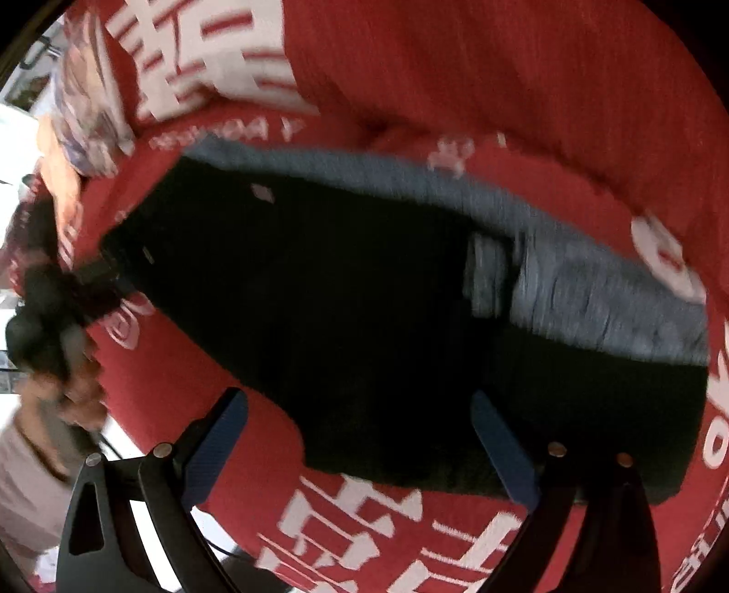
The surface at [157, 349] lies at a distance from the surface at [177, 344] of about 3 cm.
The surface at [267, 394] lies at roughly 17 cm from the camera.
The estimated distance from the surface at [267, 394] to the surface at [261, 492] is 9 cm.
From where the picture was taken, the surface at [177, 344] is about 22 cm away.
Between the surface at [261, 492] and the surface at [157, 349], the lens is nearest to the surface at [261, 492].
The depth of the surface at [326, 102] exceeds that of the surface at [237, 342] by 4 cm.
